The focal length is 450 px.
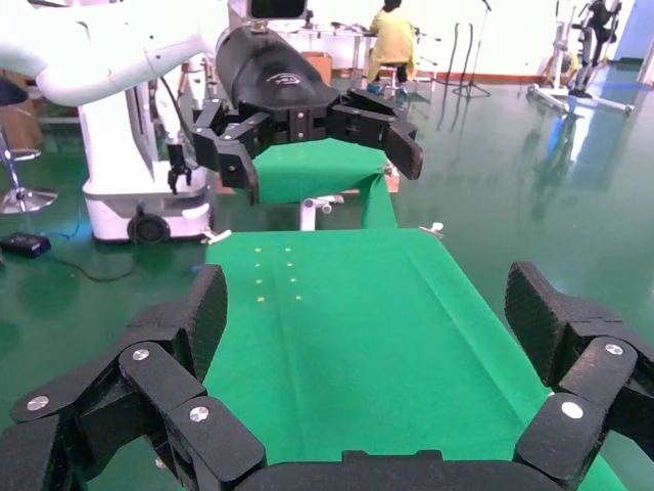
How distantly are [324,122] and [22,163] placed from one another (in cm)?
320.3

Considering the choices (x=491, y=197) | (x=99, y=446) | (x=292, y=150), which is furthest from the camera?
(x=491, y=197)

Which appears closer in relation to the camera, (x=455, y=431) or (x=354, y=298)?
(x=455, y=431)

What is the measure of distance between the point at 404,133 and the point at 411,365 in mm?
519

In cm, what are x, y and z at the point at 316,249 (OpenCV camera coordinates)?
(-2.4, 0.9, 103.9)

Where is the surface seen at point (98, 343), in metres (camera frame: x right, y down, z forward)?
(-0.769, 0.330, 1.514)

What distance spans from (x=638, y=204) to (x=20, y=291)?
320.1 centimetres

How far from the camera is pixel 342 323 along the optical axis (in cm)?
82.0

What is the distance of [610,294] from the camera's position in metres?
1.896

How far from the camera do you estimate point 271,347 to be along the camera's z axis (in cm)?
76.2

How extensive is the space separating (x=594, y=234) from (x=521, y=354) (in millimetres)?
1911

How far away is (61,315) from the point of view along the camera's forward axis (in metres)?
1.632

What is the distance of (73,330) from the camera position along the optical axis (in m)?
1.564

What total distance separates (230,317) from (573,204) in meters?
2.452

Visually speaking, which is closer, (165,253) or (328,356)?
(328,356)

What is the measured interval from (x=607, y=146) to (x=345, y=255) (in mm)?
3333

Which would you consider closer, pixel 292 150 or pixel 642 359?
pixel 642 359

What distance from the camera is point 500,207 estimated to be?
2568mm

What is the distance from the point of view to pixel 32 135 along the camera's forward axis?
3008 mm

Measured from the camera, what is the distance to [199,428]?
81mm

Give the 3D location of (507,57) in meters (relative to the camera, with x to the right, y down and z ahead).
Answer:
(2.031, -2.108, 4.950)

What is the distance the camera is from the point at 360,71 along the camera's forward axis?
4626 millimetres

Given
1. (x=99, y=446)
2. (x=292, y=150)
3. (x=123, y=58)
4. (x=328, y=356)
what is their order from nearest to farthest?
(x=99, y=446)
(x=123, y=58)
(x=328, y=356)
(x=292, y=150)
